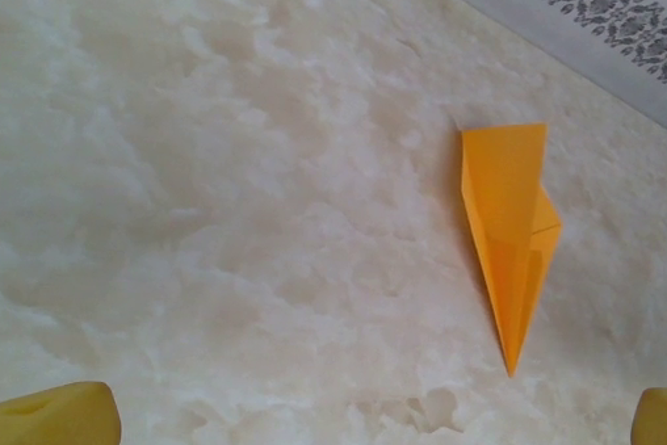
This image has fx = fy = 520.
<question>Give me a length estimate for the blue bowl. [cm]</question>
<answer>I can't spot any blue bowl.</answer>
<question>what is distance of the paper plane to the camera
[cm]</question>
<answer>Roughly 38.5 centimetres.</answer>
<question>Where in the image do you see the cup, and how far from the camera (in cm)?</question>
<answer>I don't see the cup anywhere in the frame.</answer>
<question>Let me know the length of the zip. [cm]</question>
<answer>I can't see the zip here.</answer>
